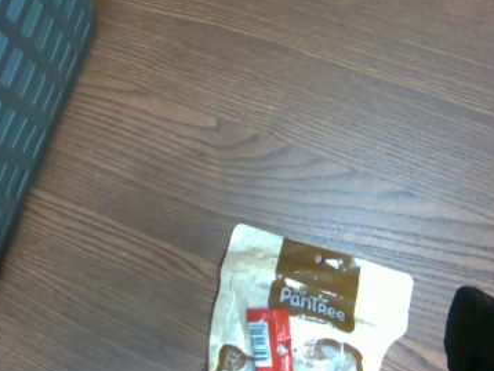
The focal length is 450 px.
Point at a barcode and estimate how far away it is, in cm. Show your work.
Location: (260, 338)
Endpoints: (257, 321), (262, 365)
Size in pixels = √((262 - 257)² + (365 - 321)²) = 44 px
Physical size ≈ 3.4 cm
Distance from the camera = focal length · physical size / size in pixels = 450 · 3.4 / 44 = 34.8 cm
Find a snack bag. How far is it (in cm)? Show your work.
Location: (312, 304)
Endpoints: (213, 311), (390, 344)
Size in pixels = √((390 - 213)² + (344 - 311)²) = 180 px
Physical size ≈ 14.7 cm
Distance from the camera = focal length · physical size / size in pixels = 450 · 14.7 / 180 = 36.8 cm
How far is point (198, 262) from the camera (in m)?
0.40
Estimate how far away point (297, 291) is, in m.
0.37
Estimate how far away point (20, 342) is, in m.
0.40
